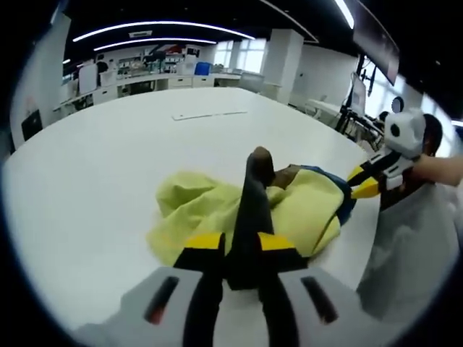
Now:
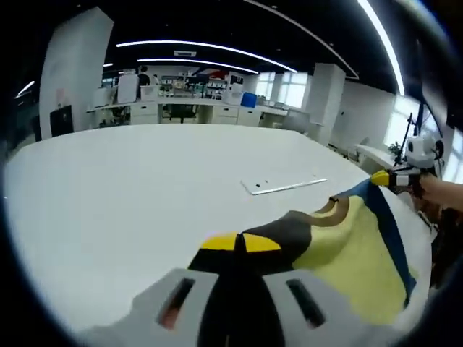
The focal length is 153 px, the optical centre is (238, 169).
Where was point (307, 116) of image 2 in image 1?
[262, 78]
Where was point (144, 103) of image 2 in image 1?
[104, 88]
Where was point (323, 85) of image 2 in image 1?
[280, 49]
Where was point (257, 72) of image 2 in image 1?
[215, 42]
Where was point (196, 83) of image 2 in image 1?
[153, 61]
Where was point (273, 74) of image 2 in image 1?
[231, 42]
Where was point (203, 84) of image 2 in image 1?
[160, 61]
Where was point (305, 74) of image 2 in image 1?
[263, 40]
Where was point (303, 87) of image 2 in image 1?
[261, 52]
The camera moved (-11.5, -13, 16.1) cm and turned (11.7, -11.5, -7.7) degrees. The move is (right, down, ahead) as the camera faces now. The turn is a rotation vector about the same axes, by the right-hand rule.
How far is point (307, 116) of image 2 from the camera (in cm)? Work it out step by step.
In image 1: (262, 78)
Lens distortion: too large to triangulate
Estimated depth ≈ 242.1 cm
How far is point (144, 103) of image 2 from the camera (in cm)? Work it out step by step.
In image 1: (104, 88)
Lens distortion: too large to triangulate
Estimated depth ≈ 158.8 cm
